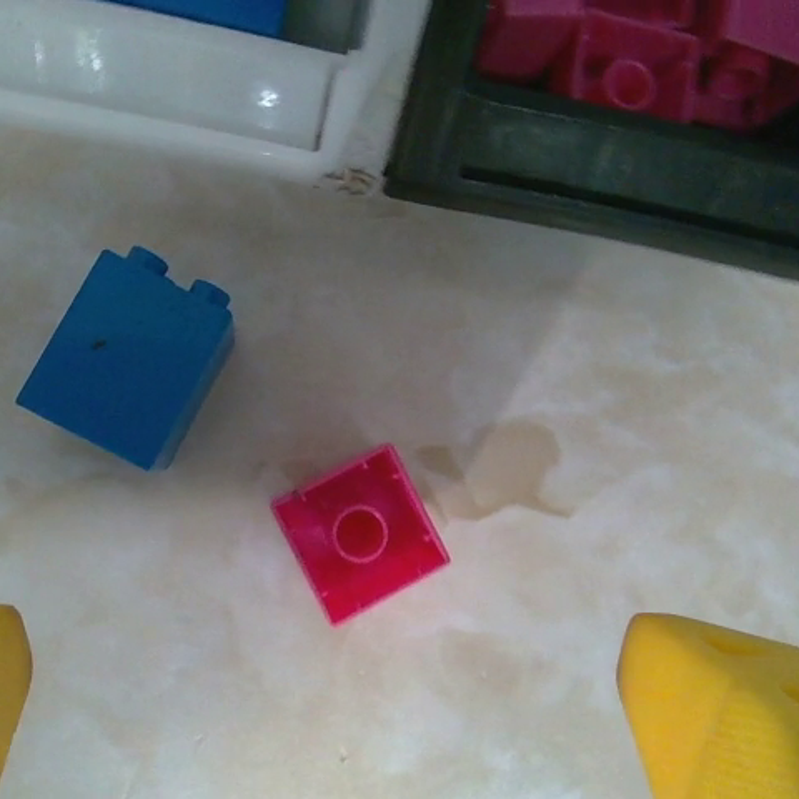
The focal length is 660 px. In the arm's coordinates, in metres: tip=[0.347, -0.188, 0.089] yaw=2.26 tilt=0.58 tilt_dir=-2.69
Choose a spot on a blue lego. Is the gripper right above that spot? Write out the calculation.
Blue lego: pixel (132, 362)
Where the gripper would land: (277, 568)
Gap right in the image ≈ -0.034 m
Gap up in the image ≈ 0.048 m
Image right, in the arm's axes = (cos(yaw), sin(yaw)) = (cos(2.26), sin(2.26)) = (-0.636, 0.772)
Image up, in the arm's axes = (-sin(yaw), cos(yaw)) = (-0.772, -0.636)
Move = gap right · image right + gap up · image up = -0.034 · (-0.636, 0.772) + 0.048 · (-0.772, -0.636) = (-0.015, -0.057) m
New position = tip + move = (0.347, -0.188) + (-0.015, -0.057) = (0.332, -0.245) m
Length of the move = √((-0.015)² + (-0.057)²) = 0.059 m
Lined up (within 0.02 m)? 0.059 ≥ 0.02, so no
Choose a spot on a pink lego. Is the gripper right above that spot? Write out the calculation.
Pink lego: pixel (357, 528)
Where the gripper would land: (277, 568)
Gap right in the image ≈ 0.017 m
Gap up in the image ≈ 0.012 m
Image right, in the arm's axes = (cos(yaw), sin(yaw)) = (cos(2.26), sin(2.26)) = (-0.636, 0.772)
Image up, in the arm's axes = (-sin(yaw), cos(yaw)) = (-0.772, -0.636)
Move = gap right · image right + gap up · image up = 0.017 · (-0.636, 0.772) + 0.012 · (-0.772, -0.636) = (-0.020, 0.005) m
New position = tip + move = (0.347, -0.188) + (-0.020, 0.005) = (0.327, -0.183) m
Length of the move = √((-0.020)² + 0.005²) = 0.021 m
Lined up (within 0.02 m)? 0.021 ≥ 0.02, so no
